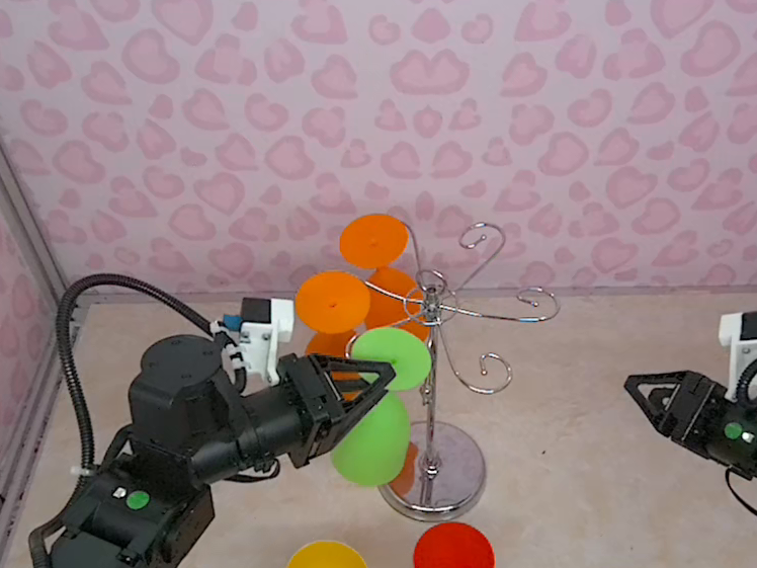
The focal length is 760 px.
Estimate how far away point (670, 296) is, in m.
1.241
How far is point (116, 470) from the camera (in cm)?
56.1
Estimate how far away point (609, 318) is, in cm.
120.7
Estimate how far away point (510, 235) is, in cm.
117.7
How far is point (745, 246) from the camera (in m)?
1.202
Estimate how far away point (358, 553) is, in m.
0.773
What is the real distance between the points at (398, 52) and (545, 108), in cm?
21.7
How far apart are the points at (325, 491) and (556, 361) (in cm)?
40.2
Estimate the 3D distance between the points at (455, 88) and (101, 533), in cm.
73.1
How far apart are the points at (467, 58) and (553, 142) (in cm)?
18.0
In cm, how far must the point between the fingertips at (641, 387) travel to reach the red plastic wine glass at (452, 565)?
26.9
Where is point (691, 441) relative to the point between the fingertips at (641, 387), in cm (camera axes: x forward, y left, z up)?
-9.7, -1.4, -4.7
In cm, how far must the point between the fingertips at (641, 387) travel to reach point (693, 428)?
11.1
